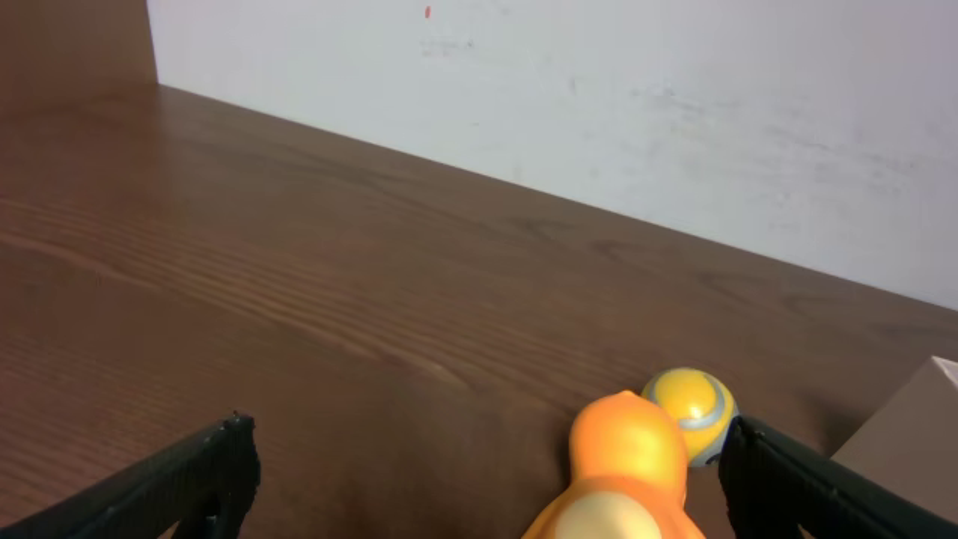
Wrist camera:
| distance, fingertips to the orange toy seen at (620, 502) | 5 inches. |
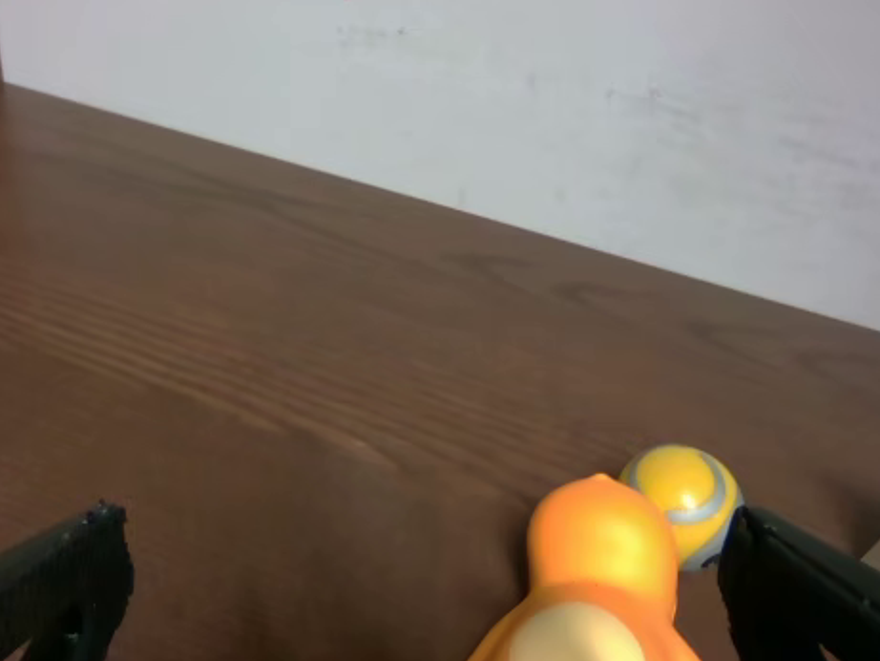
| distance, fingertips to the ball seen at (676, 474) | 9 inches. |
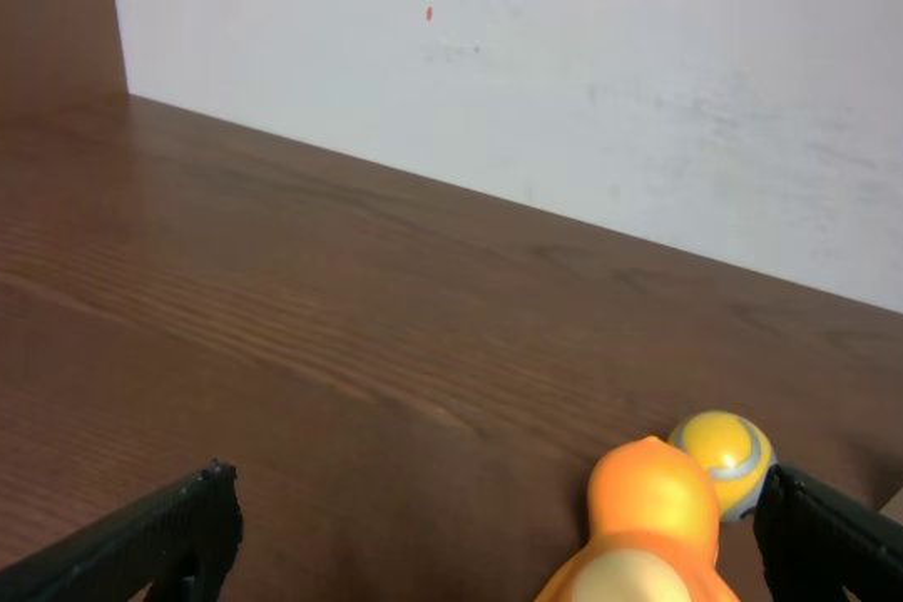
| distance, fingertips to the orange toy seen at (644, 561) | 5 inches. |
